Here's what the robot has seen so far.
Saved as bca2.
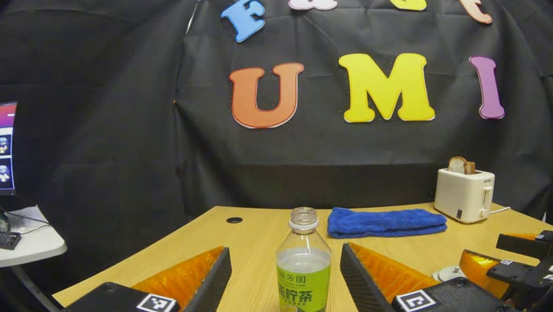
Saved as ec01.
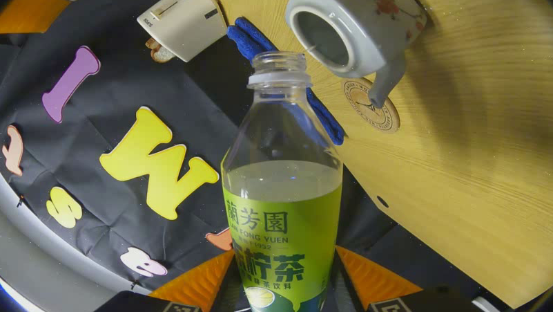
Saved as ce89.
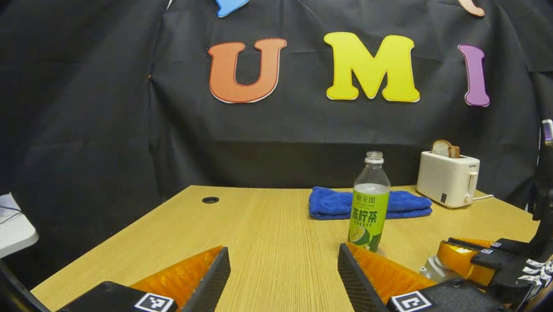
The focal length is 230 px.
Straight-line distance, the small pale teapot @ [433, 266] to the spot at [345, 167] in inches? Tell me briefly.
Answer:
As the crow flies, the small pale teapot @ [433, 266] to the spot at [345, 167] is 23.6 inches.
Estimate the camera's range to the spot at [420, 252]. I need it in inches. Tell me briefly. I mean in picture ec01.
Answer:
The depth of the spot at [420, 252] is 25.9 inches.
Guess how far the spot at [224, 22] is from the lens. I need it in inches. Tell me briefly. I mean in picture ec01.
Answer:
The z-distance from the camera to the spot at [224, 22] is 18.0 inches.
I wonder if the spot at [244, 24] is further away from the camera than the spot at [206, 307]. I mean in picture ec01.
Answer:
Yes
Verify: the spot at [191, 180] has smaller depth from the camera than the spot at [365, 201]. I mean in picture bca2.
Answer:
No
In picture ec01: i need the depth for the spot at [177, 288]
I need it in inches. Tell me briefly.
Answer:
From where the picture was taken, the spot at [177, 288] is about 3.1 inches away.
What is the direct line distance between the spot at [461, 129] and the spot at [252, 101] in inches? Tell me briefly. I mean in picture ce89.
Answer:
Measured in 3D, the distance from the spot at [461, 129] to the spot at [252, 101] is 34.5 inches.
